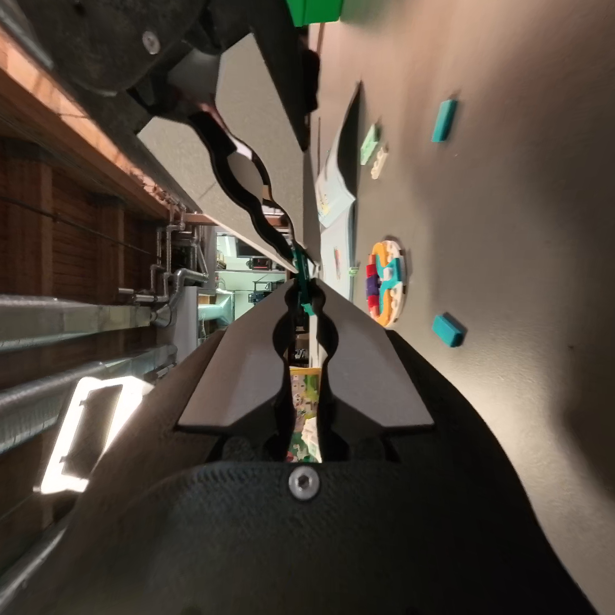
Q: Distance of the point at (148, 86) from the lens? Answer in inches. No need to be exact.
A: The depth is 4 in.
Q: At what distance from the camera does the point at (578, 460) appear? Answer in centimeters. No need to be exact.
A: 7 cm.
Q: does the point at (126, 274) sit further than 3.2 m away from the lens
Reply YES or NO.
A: YES
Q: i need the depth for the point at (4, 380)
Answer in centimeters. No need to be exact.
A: The point at (4, 380) sits about 244 cm away.
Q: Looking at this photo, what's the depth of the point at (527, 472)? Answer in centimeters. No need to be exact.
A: Roughly 8 cm.
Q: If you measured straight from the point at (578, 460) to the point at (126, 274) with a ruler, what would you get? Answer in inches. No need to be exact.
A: Around 206 in.
